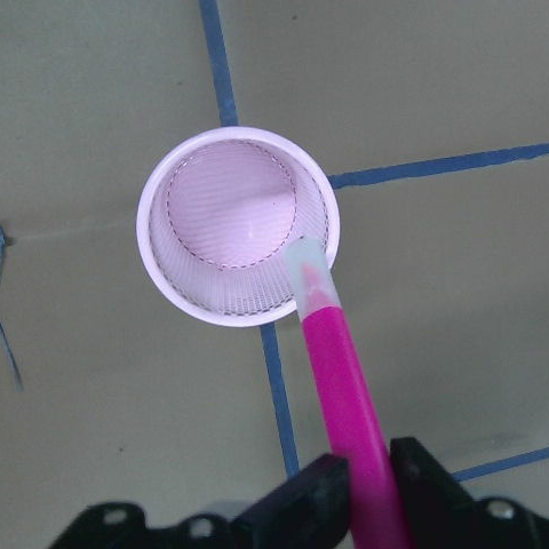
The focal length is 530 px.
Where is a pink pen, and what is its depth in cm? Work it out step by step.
Location: (350, 416)
Edge pixels: (320, 402), (367, 390)
Apparent size = √((367 - 320)² + (402 - 390)²) = 49 px
True size ≈ 1.5 cm
Depth = focal length · true size / apparent size = 530 · 1.5 / 49 = 16.2 cm
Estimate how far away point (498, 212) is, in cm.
37.3
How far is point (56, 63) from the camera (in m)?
0.29
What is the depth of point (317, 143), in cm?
33.4
